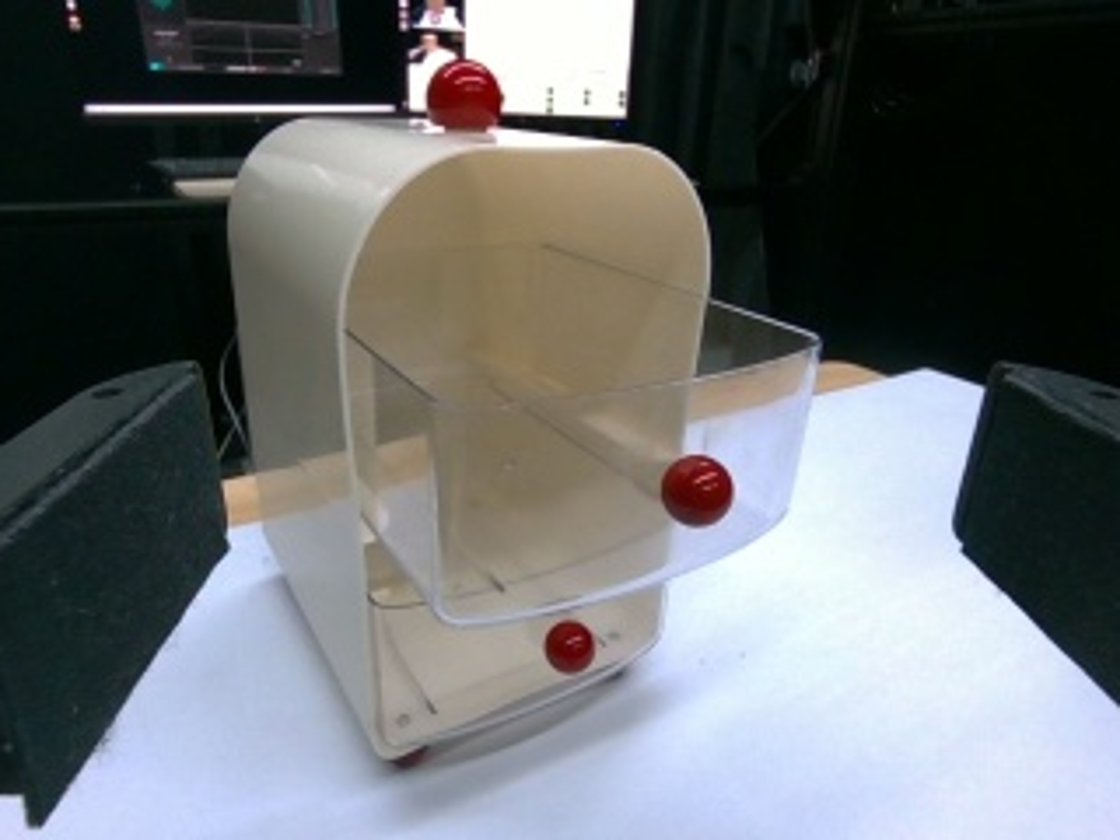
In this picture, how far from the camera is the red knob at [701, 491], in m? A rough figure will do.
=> Looks like 0.18 m.
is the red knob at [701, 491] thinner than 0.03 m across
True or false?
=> True
